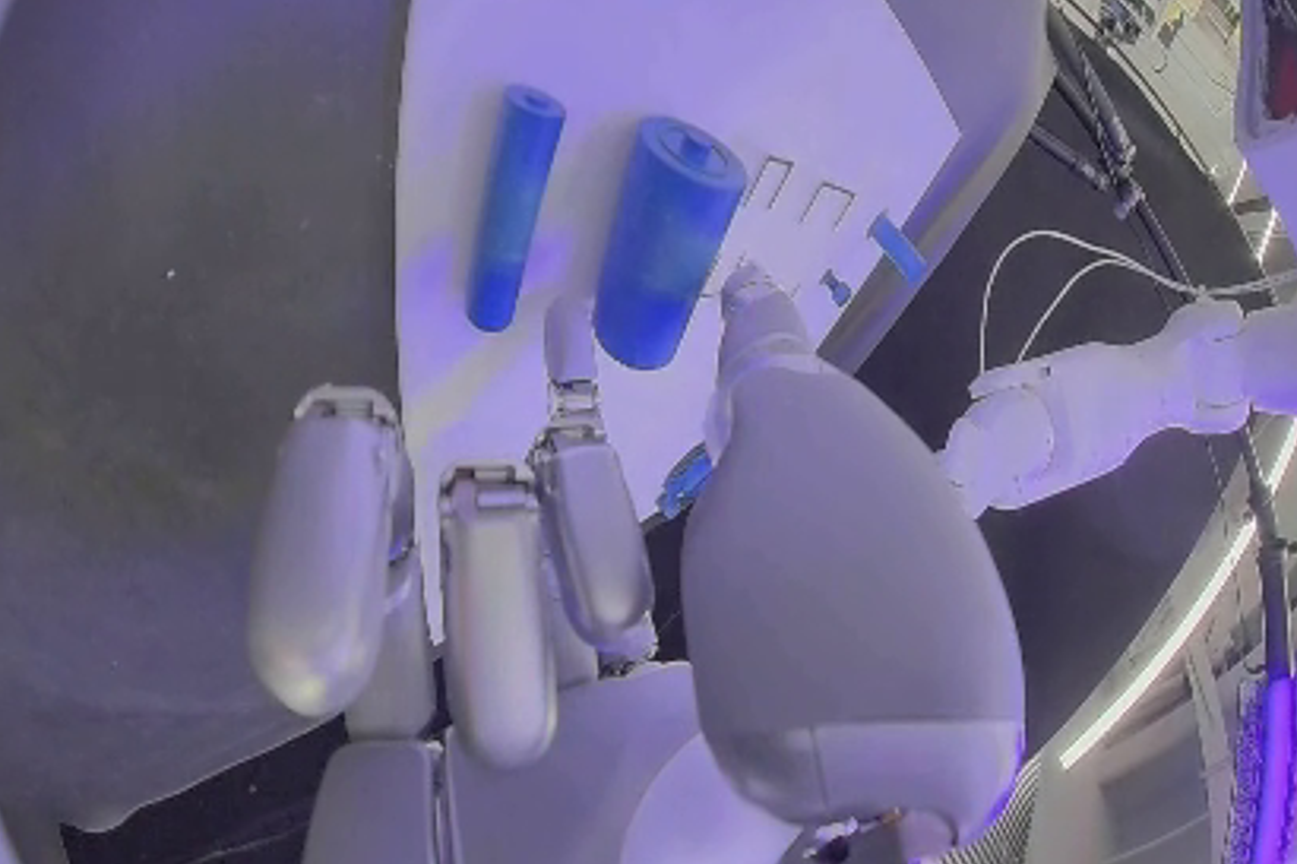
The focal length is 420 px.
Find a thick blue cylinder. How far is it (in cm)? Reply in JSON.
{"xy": [681, 191], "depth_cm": 10.0}
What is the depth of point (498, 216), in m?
0.09
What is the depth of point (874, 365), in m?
0.77
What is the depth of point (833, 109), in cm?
15.7
